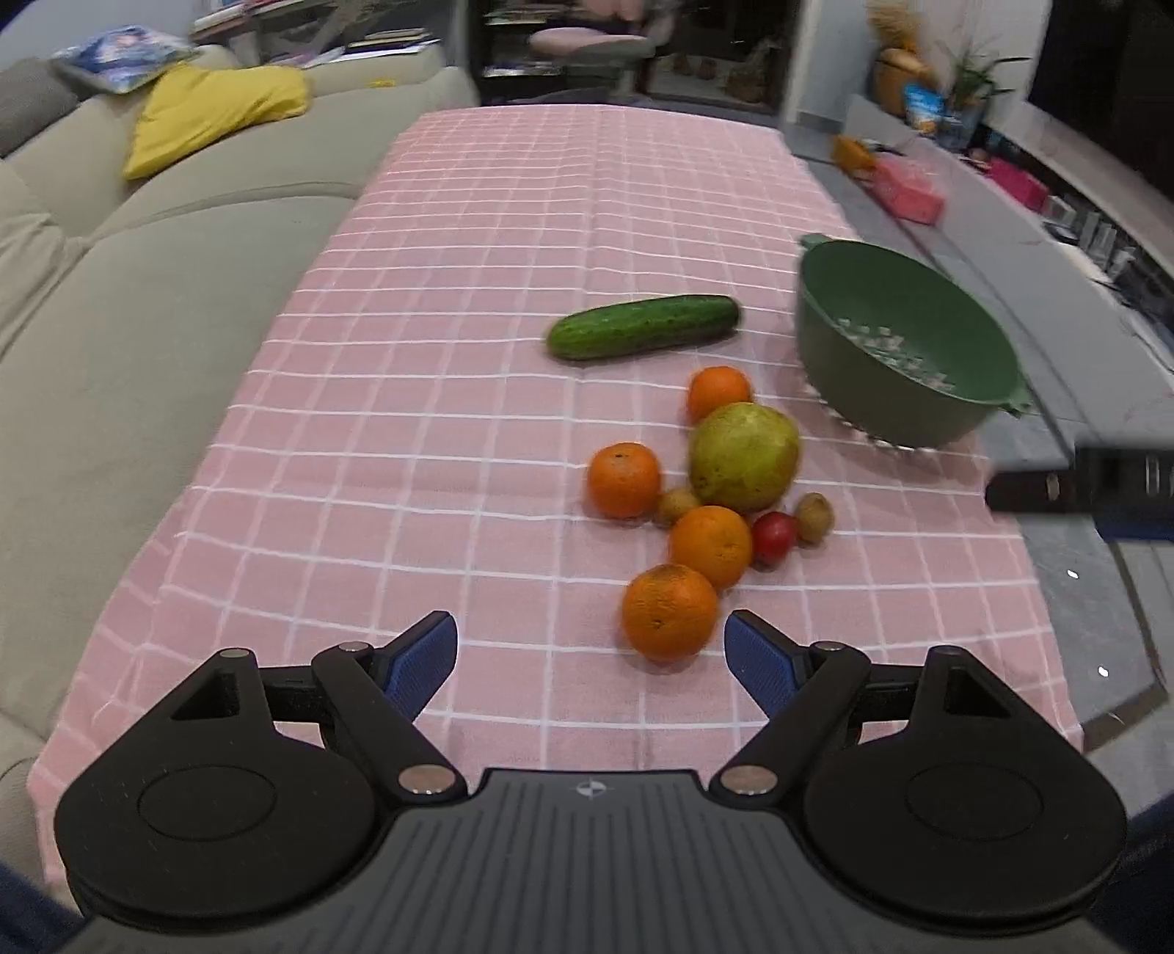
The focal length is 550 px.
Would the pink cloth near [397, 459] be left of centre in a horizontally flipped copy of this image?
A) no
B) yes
A)
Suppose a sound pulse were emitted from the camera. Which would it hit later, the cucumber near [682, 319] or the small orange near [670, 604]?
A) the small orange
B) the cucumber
B)
